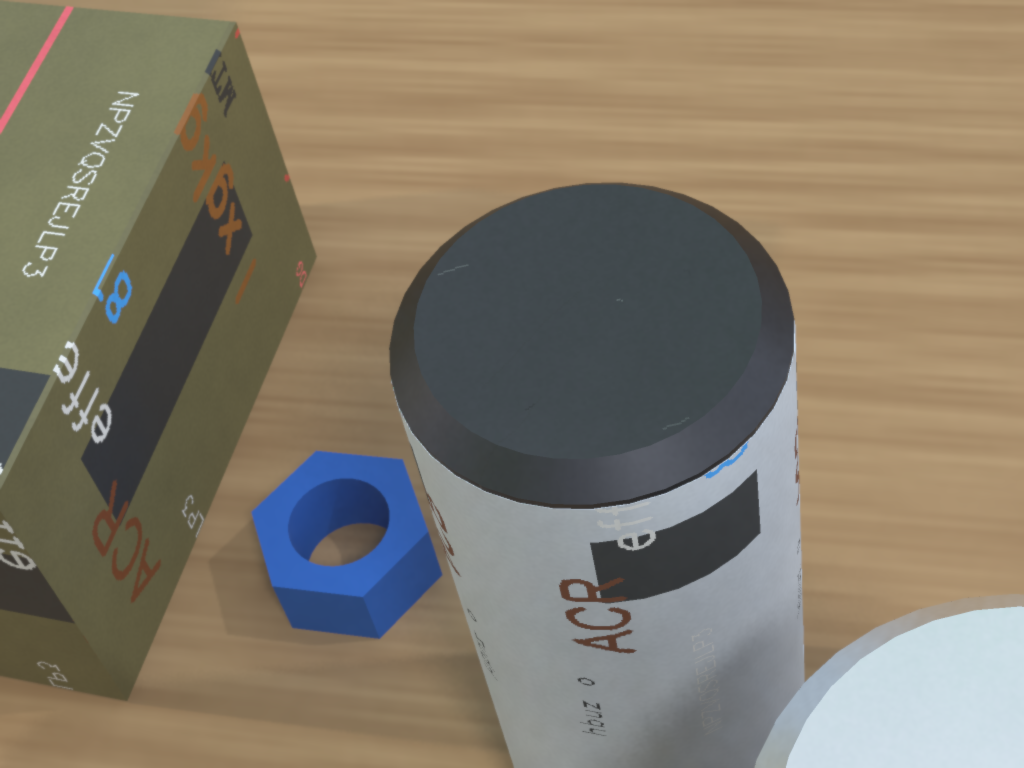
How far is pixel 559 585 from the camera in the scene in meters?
0.242

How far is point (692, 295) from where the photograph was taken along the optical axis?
23.6 centimetres

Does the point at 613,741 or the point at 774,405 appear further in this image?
the point at 613,741

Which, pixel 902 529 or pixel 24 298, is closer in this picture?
pixel 24 298

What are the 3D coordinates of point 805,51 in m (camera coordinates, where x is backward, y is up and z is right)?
(-0.449, 0.081, 0.071)

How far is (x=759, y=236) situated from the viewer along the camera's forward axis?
16.37 inches

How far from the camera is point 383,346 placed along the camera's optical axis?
0.412 meters

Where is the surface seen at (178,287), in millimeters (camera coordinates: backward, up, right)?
(-363, 19, -66)

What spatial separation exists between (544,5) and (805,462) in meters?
0.155

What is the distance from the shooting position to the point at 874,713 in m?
0.212

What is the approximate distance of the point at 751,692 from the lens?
0.911 ft

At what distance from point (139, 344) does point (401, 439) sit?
0.224 ft

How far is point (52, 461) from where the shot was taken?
0.325 metres

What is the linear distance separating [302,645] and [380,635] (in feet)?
0.053

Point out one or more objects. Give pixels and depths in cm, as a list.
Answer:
- nut (330, 508): 37.8 cm

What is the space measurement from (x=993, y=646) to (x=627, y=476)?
0.047 meters

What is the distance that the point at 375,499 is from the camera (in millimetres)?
374

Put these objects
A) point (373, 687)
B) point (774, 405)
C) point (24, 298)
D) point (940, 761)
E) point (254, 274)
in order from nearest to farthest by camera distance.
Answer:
point (940, 761)
point (774, 405)
point (24, 298)
point (373, 687)
point (254, 274)
